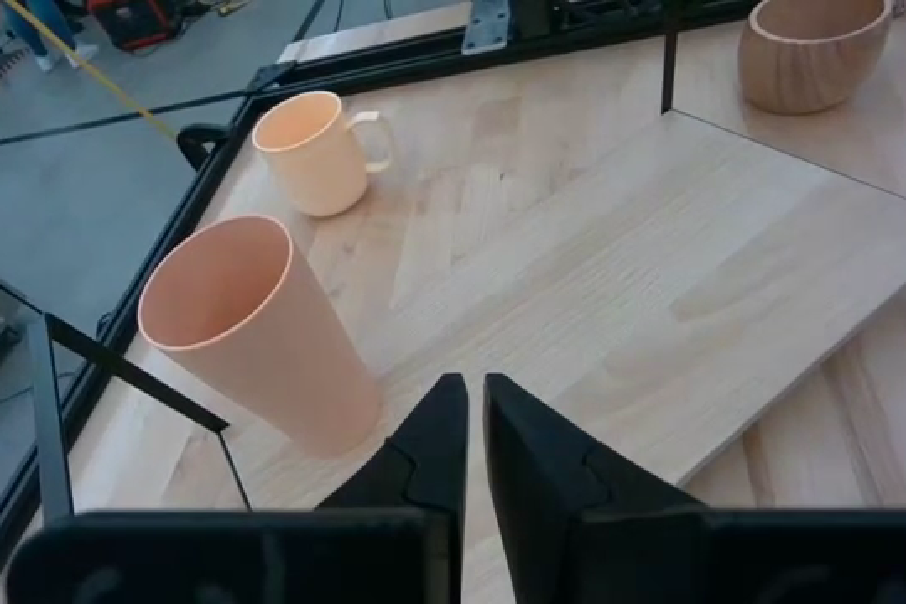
| three-part TCP move to the tan mug seen at x=307, y=143 | Left 11 cm, then up 3 cm, then forward 38 cm |
